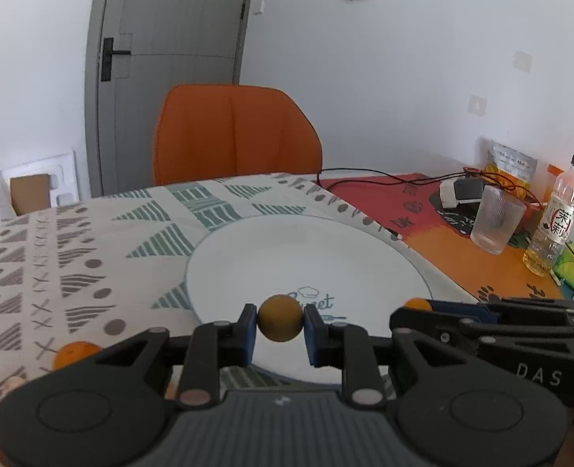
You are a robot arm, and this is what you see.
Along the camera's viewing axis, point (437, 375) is 6.1 cm out.
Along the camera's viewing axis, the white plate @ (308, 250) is 29.9 cm out.
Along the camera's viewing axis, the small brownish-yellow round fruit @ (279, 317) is 13.3 cm out.
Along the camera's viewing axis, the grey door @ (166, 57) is 123.0 cm out.
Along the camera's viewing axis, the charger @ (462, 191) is 53.4 cm out.
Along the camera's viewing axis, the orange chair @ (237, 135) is 73.9 cm out.
